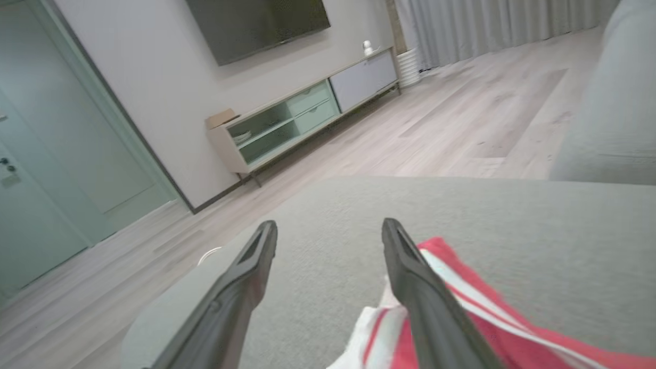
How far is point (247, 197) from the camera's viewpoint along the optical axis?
1891 mm

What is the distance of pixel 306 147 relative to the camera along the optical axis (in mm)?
2457

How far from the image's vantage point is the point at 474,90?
2.006 m

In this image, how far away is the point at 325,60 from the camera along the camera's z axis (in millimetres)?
2600

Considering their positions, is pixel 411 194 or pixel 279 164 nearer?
pixel 411 194

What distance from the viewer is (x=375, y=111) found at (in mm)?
2635

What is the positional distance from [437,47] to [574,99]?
246.8 centimetres

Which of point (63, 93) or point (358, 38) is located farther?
point (358, 38)

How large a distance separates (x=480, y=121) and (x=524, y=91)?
0.440 m

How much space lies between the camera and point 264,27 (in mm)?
2135

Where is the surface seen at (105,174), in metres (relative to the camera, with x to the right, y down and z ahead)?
(-2.056, -0.096, 2.381)

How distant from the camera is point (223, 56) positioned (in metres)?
1.971

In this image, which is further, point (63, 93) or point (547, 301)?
point (63, 93)

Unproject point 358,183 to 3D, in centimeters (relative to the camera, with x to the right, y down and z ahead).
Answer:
(5.6, 0.0, 48.4)

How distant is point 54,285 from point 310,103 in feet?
8.248

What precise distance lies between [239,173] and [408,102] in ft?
5.295

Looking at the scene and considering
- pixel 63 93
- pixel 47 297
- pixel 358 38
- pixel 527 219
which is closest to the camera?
pixel 527 219

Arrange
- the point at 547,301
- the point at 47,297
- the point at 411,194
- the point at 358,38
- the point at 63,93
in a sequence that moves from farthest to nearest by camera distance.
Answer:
1. the point at 358,38
2. the point at 63,93
3. the point at 47,297
4. the point at 411,194
5. the point at 547,301

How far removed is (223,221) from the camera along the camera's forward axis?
165.7 cm

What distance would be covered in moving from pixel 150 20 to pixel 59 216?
1885 millimetres

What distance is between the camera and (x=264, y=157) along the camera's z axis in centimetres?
196.3

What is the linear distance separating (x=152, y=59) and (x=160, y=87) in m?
0.174

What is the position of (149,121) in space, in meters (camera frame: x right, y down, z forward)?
(-1.197, -0.424, 1.776)
